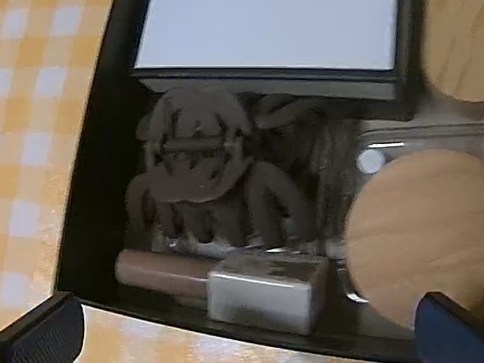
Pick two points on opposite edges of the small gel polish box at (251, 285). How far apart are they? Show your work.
Actual span ≈ 4.3 cm
Endpoints: (208, 278), (325, 298)
Span in pixels = √((325 - 208)² + (298 - 278)²) = 119 px
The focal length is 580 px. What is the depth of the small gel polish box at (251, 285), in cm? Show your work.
Depth = focal length × actual span / span in pixels = 580 × 4.3 / 119 = 21.0 cm
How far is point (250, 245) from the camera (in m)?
0.216
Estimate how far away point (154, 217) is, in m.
0.234
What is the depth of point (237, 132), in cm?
20.2
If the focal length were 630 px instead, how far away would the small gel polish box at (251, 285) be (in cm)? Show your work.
Depth = focal length × actual span / span in pixels = 630 × 4.3 / 119 = 22.8 cm
